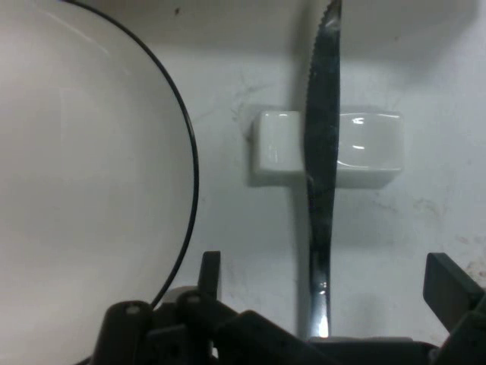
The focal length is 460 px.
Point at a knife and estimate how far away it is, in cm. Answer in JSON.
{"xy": [322, 175], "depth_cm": 22.1}
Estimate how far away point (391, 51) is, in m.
0.246
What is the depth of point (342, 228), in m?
0.231
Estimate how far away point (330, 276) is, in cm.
22.7
